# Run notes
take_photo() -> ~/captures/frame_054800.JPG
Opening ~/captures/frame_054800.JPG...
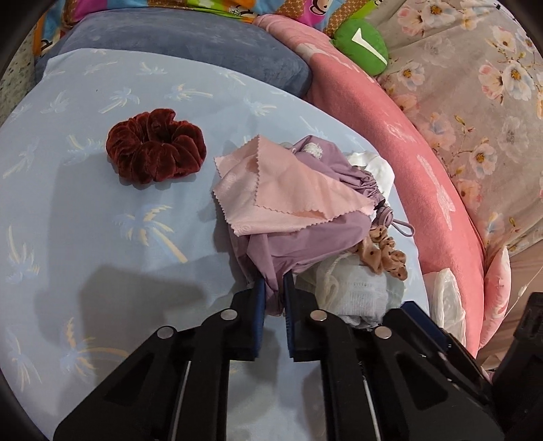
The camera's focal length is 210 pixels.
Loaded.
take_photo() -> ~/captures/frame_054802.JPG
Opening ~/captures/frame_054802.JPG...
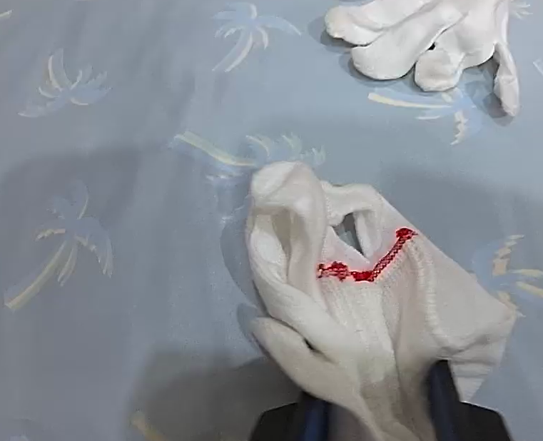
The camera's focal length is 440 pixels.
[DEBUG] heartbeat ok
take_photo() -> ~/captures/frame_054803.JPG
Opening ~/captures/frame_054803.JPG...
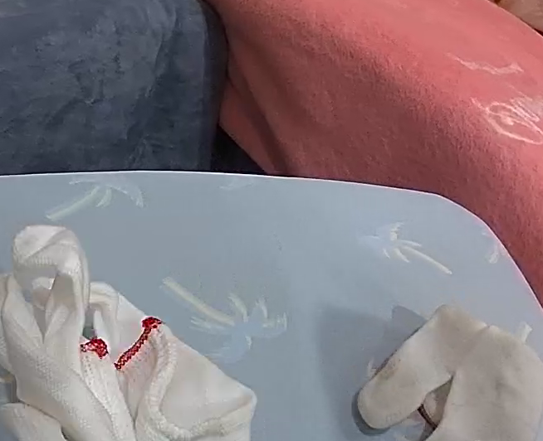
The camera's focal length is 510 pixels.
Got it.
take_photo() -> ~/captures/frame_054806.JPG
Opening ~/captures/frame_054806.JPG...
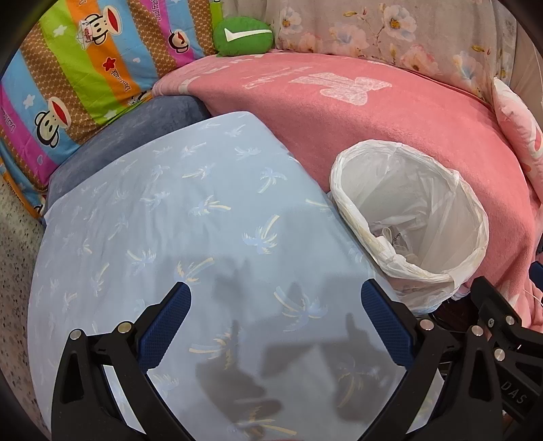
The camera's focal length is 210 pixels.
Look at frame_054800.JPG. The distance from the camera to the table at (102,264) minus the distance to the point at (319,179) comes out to -47 mm.
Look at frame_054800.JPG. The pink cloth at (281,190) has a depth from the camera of 129 mm.
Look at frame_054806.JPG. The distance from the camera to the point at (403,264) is 172 mm.
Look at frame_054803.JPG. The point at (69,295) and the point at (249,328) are 103 mm apart.
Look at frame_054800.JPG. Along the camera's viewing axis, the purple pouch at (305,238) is 122 mm out.
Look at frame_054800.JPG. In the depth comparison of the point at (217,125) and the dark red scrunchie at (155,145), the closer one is the dark red scrunchie at (155,145).
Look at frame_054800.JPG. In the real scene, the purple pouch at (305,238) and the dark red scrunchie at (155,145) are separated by 115 mm, point to point.
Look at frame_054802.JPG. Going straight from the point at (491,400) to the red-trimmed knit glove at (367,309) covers 52 mm.
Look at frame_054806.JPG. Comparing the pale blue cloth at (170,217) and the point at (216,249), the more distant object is the pale blue cloth at (170,217).
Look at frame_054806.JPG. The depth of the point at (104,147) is 504 mm.
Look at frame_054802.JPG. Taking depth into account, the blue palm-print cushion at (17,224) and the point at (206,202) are 77 mm apart.
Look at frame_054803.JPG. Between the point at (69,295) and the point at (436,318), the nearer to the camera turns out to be the point at (69,295).
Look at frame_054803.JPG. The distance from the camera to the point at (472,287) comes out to 276 mm.
